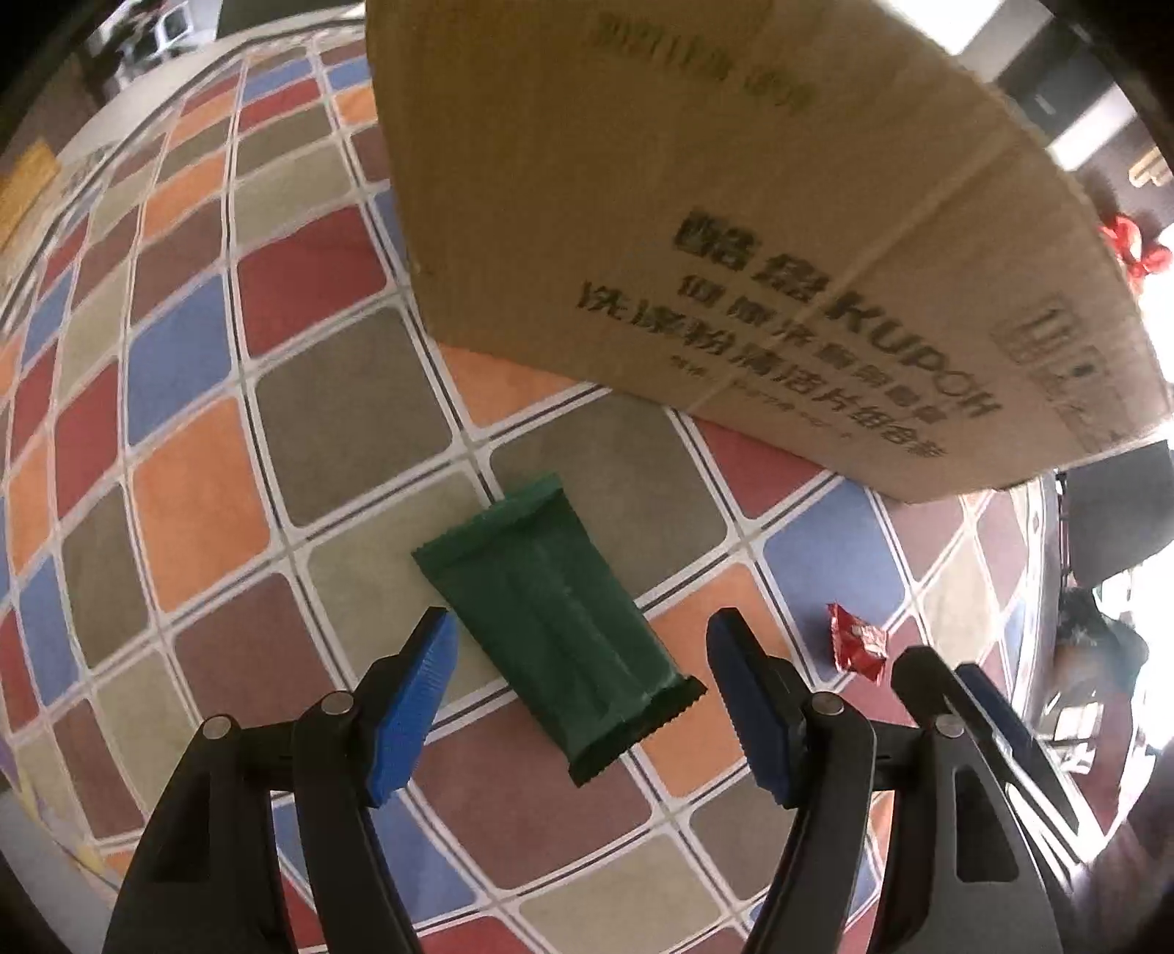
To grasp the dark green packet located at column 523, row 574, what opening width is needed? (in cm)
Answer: Maybe 5cm.
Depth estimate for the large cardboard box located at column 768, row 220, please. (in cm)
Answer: It's about 7cm away.
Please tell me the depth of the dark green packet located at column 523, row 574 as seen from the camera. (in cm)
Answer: 14cm from the camera.
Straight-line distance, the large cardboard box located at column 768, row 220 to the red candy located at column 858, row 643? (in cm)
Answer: It comes to 15cm.
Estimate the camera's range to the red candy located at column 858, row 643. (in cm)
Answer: Somewhere near 14cm.
